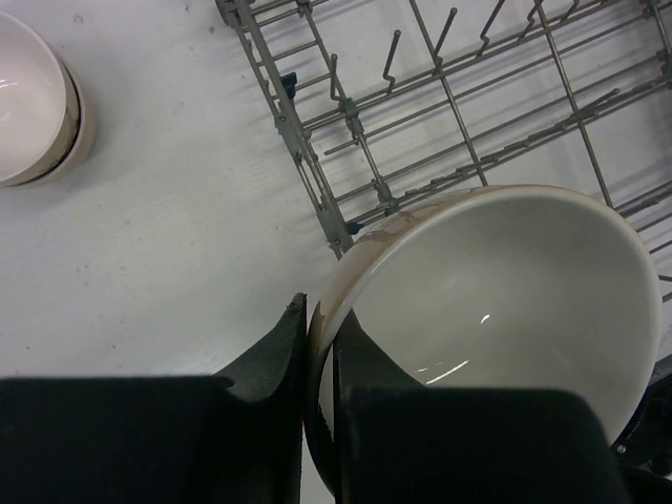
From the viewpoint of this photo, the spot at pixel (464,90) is 37.7 cm away.
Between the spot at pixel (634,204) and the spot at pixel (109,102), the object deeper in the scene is the spot at pixel (634,204).
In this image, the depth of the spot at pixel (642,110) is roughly 40.2 cm.
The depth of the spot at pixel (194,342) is 37.4 cm.
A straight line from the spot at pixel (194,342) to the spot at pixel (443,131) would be 30.1 cm long.
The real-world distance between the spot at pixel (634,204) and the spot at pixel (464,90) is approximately 21.5 cm.
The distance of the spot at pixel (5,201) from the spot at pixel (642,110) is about 59.4 cm.
